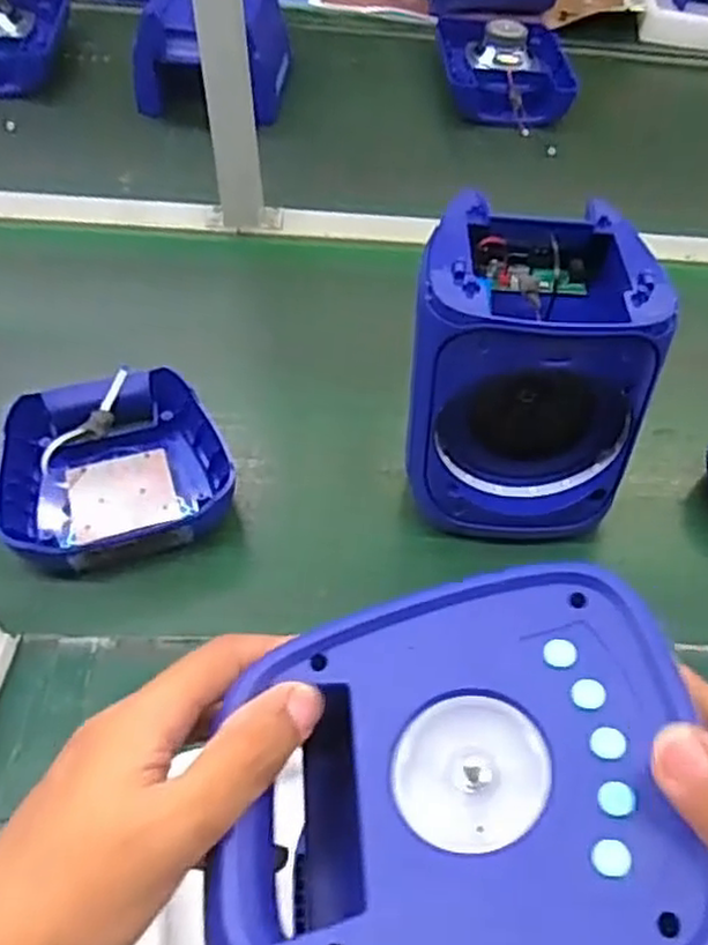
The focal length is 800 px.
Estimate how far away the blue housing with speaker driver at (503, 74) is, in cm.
115.5
